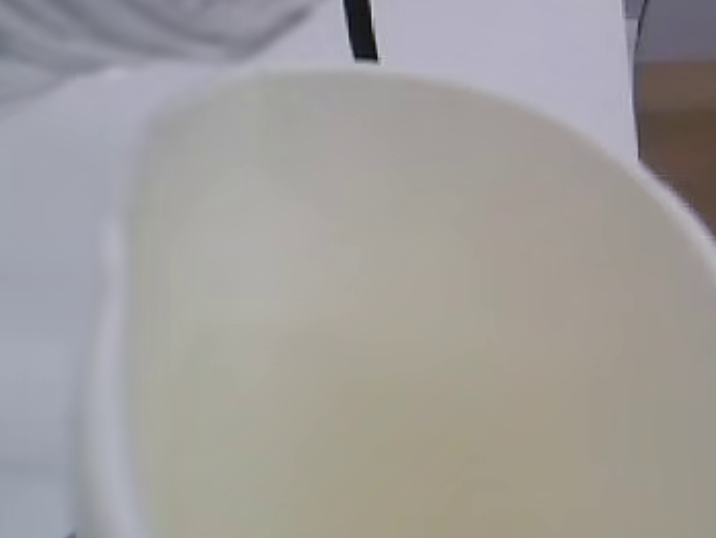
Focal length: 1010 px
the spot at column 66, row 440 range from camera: 0.356m
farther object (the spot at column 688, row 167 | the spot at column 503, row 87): the spot at column 688, row 167
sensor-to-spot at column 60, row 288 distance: 0.412m
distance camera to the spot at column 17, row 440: 0.355m
